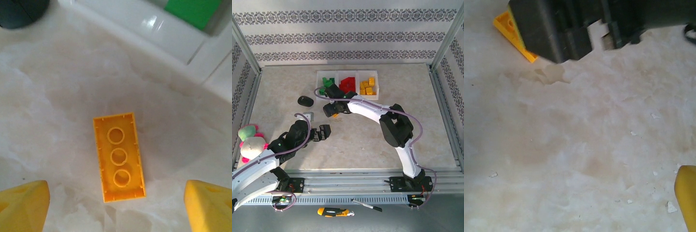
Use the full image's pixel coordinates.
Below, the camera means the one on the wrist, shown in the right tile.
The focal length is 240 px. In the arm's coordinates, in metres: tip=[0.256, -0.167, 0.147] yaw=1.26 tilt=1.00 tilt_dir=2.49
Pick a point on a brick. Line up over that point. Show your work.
Brick: at (510, 31)
Spot straight below the gripper: (485, 192)
Error right in the picture ~ 0.000 m
Error up in the picture ~ 0.164 m
Picture right, in the arm's axes = (cos(yaw), sin(yaw)) = (cos(1.26), sin(1.26)) = (0.306, 0.952)
Picture up, in the arm's axes = (-sin(yaw), cos(yaw)) = (-0.952, 0.306)
Move = error right * picture right + error up * picture up = 0.000 * (0.306, 0.952) + 0.164 * (-0.952, 0.306) = (-0.156, 0.050) m
Target = tip + move = (0.256, -0.167) + (-0.156, 0.050) = (0.100, -0.117) m
Distance to move = sqrt((-0.156)**2 + 0.050**2) = 0.164 m
Lined up before the move (within 0.02 m)? 0.164 >= 0.02, so no
